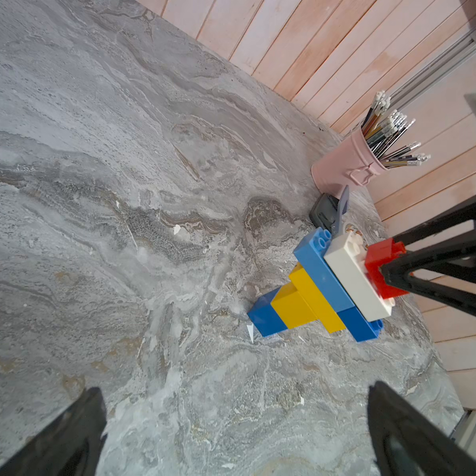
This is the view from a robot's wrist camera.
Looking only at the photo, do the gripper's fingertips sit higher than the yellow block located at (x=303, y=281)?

No.

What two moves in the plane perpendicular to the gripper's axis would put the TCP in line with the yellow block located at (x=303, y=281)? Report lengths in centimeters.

The gripper should go 5.8 centimeters to the right and 4.4 centimeters down.

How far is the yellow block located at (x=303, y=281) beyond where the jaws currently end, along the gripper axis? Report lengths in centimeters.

Roughly 13.0 centimeters.

